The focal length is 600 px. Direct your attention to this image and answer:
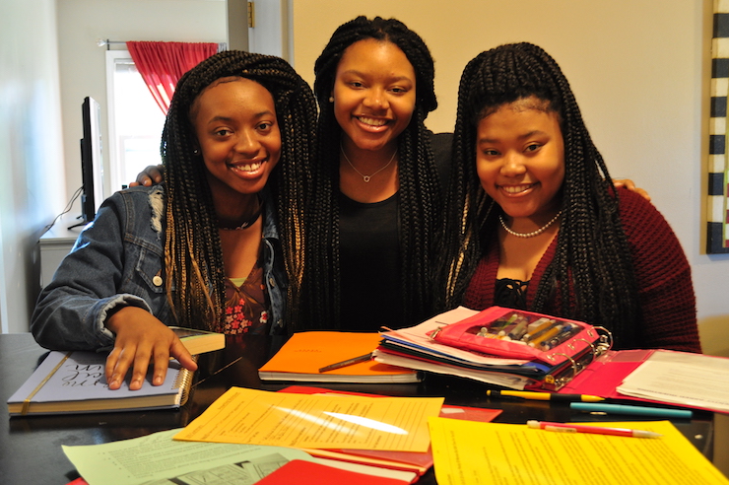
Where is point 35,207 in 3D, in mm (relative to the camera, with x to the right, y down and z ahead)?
(-2328, -248, 4229)

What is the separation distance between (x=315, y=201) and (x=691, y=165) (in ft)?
4.90

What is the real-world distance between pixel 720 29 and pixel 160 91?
18.7 feet

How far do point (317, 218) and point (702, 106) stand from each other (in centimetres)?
157

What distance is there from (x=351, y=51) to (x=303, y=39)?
0.62 meters

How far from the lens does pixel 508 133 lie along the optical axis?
1241mm

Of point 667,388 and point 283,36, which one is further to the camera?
point 283,36

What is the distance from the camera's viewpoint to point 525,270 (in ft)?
4.42

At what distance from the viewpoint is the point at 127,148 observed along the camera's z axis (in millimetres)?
6618

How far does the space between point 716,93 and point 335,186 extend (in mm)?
1514

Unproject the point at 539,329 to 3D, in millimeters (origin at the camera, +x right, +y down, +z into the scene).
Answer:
(293, 146, 996)

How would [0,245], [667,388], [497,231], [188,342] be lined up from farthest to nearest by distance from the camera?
1. [0,245]
2. [497,231]
3. [188,342]
4. [667,388]

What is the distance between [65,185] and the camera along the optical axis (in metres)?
6.09

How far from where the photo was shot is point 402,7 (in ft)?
7.04

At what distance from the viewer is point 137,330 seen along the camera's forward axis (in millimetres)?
1034

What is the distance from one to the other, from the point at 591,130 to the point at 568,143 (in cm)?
107

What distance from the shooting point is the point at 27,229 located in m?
3.80

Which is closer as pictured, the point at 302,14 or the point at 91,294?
the point at 91,294

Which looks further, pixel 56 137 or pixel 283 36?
pixel 56 137

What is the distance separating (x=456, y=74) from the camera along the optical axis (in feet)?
7.24

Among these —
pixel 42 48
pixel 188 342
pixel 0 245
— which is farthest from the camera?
pixel 42 48

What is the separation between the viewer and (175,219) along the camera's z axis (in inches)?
59.6

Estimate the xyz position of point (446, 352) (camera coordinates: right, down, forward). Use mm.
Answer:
(130, 174, 941)
